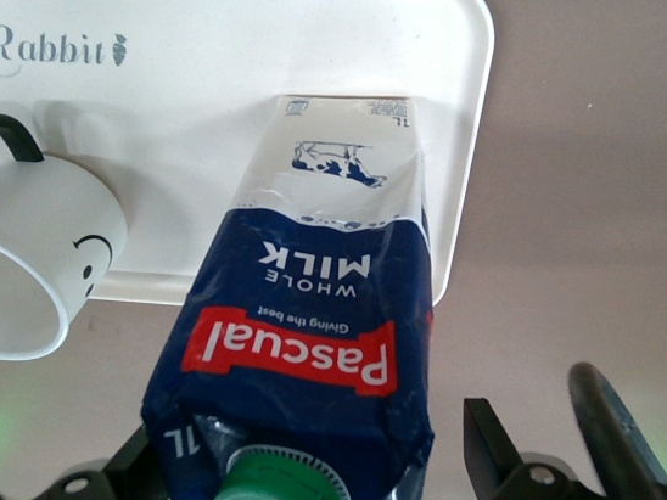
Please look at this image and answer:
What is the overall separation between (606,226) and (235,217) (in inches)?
9.65

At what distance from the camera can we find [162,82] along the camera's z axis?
0.26 metres

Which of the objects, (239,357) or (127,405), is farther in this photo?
(127,405)

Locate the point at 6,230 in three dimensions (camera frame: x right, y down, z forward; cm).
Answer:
(-15.9, -1.0, 23.5)

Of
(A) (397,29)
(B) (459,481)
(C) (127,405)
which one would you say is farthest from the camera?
(B) (459,481)

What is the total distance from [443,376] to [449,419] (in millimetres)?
63

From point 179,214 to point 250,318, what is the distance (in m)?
0.21

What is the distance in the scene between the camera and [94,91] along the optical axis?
0.27m

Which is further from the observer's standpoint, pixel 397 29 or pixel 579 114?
pixel 579 114

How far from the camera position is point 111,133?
285mm

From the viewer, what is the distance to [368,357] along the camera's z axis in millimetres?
121

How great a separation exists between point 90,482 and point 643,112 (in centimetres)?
29.3

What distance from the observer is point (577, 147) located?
0.862 ft

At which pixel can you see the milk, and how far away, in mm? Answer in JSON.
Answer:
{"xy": [312, 307], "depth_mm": 135}

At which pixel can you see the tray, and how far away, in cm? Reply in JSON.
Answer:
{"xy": [207, 88], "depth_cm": 26.1}

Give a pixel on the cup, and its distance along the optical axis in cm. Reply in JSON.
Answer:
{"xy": [26, 258], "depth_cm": 23.4}

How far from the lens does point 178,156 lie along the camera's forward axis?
0.29m

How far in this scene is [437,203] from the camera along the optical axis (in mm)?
287

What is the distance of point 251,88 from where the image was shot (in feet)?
0.85

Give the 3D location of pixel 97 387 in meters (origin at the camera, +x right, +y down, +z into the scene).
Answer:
(-0.220, 0.128, 0.452)
